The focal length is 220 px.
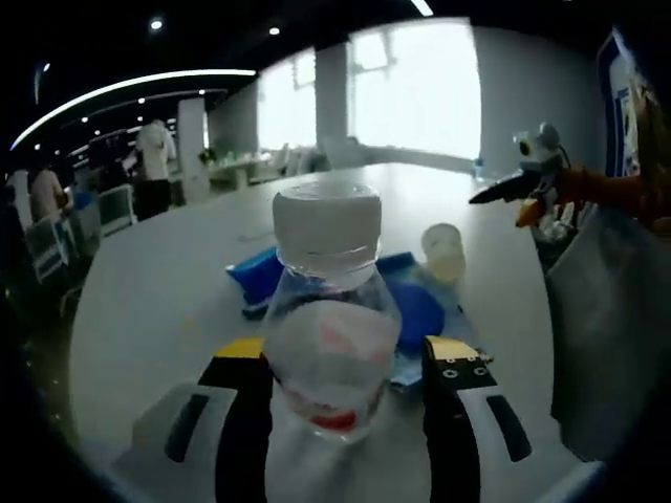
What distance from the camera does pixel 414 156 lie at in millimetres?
2283

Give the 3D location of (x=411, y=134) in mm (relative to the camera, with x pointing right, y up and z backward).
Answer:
(761, 1252, -2228)

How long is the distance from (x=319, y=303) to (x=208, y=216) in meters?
0.71

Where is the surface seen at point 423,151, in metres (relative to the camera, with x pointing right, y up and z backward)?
(0.871, 1.037, -2.208)

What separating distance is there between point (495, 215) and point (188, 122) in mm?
5966

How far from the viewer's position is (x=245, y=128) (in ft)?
13.63

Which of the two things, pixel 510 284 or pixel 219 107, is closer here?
pixel 510 284

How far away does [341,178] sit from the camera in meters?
1.15

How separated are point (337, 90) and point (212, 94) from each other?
402.6 cm

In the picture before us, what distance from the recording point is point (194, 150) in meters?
4.09

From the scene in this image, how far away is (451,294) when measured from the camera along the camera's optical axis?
280mm

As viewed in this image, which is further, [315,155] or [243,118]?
[243,118]

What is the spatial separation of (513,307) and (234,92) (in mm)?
6136

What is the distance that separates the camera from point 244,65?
295.6 cm

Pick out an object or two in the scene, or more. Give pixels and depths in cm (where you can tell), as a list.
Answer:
- clear water bottle (328, 314)
- paper cup (445, 252): 29.3 cm

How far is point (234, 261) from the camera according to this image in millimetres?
368

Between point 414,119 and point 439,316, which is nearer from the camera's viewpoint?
point 439,316

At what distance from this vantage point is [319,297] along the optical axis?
70 mm
